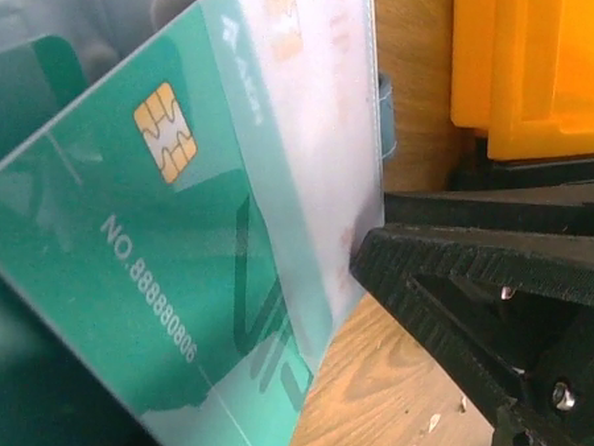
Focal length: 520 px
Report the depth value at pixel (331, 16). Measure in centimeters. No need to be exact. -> 10 cm, roughly.
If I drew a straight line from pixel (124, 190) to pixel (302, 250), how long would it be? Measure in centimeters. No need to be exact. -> Around 5 cm, point to point.
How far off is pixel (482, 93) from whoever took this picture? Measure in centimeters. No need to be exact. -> Pixel (482, 93) sits about 21 cm away.
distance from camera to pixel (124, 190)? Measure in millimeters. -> I'd say 69 mm.
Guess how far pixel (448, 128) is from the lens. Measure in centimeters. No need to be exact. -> The camera is 23 cm from pixel (448, 128).
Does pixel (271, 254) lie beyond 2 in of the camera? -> yes
